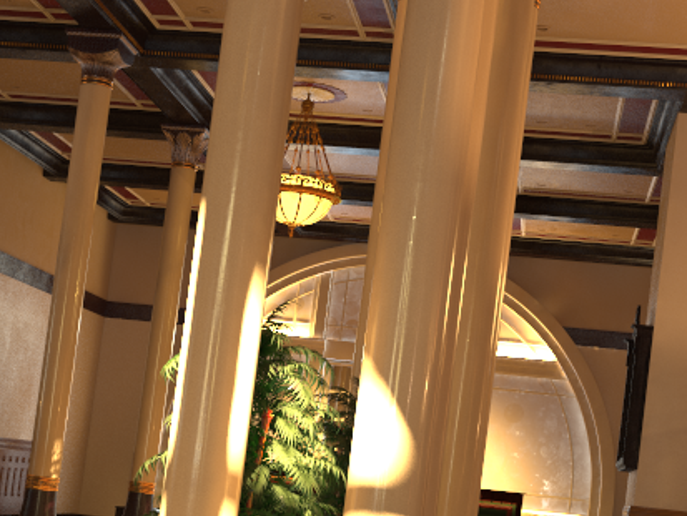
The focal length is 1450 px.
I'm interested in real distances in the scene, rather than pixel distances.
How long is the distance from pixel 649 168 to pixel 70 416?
1290cm

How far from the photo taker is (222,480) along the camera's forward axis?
20.7 ft

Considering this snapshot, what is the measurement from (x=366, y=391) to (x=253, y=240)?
0.85 metres

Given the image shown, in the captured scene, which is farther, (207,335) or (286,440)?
(286,440)

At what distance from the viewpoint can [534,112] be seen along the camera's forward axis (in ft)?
62.0

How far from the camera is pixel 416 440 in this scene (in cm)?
622

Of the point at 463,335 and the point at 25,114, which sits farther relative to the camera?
the point at 25,114

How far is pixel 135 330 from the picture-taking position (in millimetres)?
29184

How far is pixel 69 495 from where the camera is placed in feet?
92.0

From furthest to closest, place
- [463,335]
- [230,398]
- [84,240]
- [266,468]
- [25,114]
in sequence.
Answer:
[25,114] → [84,240] → [463,335] → [266,468] → [230,398]

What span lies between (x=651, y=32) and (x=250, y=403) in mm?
10061

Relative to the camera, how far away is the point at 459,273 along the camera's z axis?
7.20 m

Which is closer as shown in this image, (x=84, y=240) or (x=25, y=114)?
(x=84, y=240)

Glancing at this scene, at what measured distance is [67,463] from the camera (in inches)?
1094

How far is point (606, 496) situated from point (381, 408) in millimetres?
21752

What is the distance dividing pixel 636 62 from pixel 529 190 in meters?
7.42

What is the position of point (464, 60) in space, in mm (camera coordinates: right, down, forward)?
(526, -854, 6485)

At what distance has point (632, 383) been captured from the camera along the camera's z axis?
16.7 meters

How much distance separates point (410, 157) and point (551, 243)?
21.4 m

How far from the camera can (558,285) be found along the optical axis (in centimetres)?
2817

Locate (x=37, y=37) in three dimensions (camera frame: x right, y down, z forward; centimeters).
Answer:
(-364, -259, 1734)

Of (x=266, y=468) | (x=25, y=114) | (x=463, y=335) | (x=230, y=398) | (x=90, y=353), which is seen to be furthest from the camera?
(x=90, y=353)

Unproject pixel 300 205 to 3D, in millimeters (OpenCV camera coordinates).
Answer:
(-538, -645, 18450)
